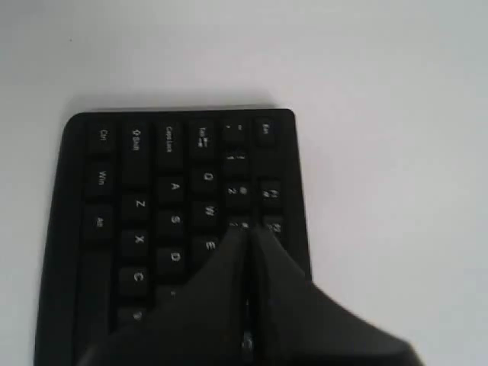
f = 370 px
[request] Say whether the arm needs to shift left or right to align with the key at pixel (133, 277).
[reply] Left.
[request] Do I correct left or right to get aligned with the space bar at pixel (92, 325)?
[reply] Left.
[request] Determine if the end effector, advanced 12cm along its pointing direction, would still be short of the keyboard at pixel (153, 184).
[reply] No.
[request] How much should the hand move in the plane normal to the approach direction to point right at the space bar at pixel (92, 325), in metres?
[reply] Left: 0.077m, then down: 0.068m.
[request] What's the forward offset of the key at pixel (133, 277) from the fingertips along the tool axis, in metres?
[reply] 0.065m.
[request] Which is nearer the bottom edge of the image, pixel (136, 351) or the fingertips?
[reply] Pixel (136, 351).
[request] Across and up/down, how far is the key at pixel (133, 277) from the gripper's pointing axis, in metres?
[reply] Left: 0.059m, then down: 0.049m.
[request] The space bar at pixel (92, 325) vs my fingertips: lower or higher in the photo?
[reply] Lower.
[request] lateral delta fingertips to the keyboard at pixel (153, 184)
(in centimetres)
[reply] Left: 5.1cm.
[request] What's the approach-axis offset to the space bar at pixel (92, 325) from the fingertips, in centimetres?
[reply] 5.1cm.
